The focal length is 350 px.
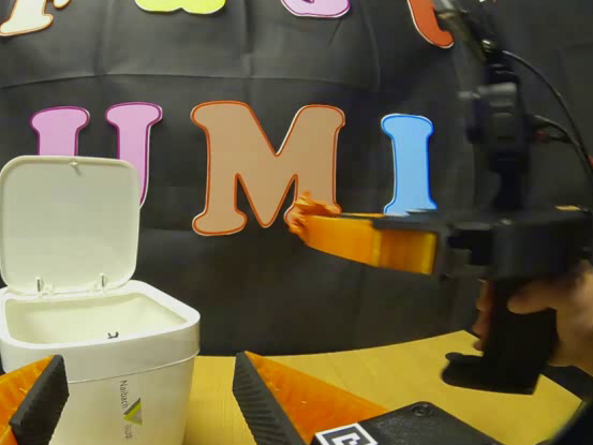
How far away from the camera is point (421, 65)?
28.46 inches

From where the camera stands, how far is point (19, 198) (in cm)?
28.6

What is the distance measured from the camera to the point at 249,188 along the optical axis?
26.69 inches

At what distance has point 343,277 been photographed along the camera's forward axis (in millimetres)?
778

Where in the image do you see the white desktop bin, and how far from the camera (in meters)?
(122, 410), 0.251 meters

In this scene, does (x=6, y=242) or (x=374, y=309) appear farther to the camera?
(x=374, y=309)

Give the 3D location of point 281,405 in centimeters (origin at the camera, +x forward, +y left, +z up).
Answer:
(10.5, -0.2, -7.2)

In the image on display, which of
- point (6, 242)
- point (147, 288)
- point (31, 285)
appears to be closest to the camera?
point (6, 242)

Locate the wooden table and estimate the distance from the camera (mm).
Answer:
(412, 377), 657 mm

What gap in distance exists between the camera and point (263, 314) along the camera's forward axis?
0.75 m

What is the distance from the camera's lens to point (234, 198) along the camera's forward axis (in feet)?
2.21

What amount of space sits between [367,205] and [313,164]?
0.542 ft

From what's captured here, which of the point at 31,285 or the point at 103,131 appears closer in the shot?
the point at 31,285

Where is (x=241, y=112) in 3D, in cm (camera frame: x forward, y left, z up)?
(62.6, 9.6, 24.3)

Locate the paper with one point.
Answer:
(297, 208)

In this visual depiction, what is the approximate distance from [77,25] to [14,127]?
334 millimetres

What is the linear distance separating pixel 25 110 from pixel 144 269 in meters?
0.50

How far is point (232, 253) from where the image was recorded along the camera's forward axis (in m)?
0.70

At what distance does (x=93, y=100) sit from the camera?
0.57 m

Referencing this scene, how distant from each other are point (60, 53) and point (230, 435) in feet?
3.14
